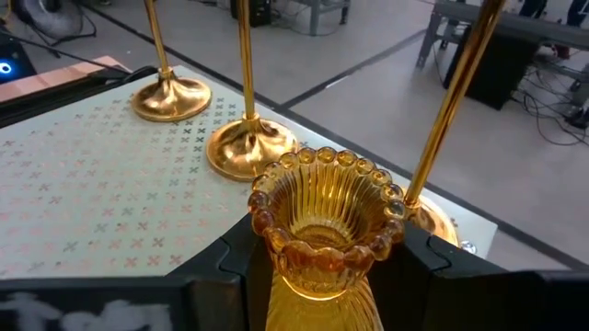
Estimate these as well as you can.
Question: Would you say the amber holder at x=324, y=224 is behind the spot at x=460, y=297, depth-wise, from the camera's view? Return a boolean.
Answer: True

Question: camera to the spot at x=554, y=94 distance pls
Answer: 2360 mm.

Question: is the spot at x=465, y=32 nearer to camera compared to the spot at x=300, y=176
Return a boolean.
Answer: False

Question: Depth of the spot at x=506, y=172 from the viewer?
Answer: 1754 mm.

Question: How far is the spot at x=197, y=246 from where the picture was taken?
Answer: 164 mm.

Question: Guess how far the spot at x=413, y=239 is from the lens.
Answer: 74 mm.

